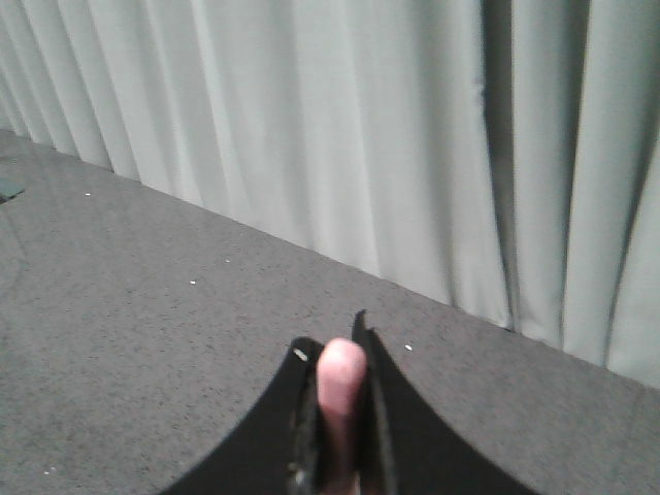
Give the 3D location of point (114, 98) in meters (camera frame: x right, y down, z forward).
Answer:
(-0.418, -0.271, 1.009)

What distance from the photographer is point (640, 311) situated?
544 millimetres

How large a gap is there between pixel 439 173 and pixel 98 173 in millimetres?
862

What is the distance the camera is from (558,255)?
0.58m

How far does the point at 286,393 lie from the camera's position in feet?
0.28

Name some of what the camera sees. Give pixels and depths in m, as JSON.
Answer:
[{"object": "chopstick", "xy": [340, 387], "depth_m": 0.090}, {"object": "pleated white curtain", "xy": [361, 135], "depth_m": 0.662}]

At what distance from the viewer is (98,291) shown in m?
0.79

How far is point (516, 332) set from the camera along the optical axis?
2.175 feet

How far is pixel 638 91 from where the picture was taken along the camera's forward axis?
44.4cm

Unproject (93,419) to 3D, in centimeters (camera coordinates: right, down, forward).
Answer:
(-26.5, 20.8, 58.2)

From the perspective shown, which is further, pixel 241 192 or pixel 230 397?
pixel 241 192

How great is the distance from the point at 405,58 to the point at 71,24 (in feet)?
2.35

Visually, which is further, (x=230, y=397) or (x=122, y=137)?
(x=122, y=137)

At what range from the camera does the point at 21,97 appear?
1.25 m

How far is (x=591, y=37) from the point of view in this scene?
1.431 feet

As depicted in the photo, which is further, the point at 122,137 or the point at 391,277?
the point at 122,137

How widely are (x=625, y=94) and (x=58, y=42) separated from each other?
3.352 feet

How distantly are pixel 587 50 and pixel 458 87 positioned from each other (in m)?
0.13
